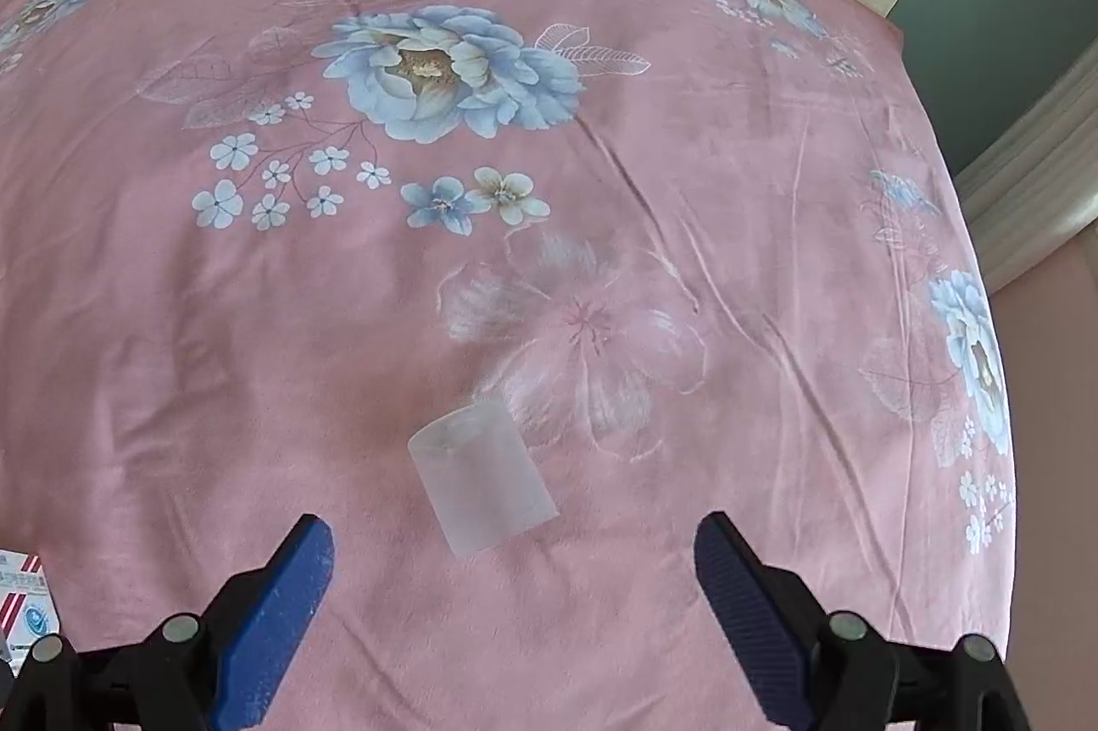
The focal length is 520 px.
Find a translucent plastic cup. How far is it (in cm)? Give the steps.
Position in the image: (482, 479)
Edges: (448, 413), (508, 538)
Apparent size = √((508 − 448)² + (538 − 413)²) = 139 px
Real size ≈ 6.5 cm
Depth = focal length × real size ÷ apparent size = 520 × 6.5 ÷ 139 = 24.3 cm
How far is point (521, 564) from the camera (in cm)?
22.9
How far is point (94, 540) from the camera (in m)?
0.180
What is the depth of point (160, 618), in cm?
17.8
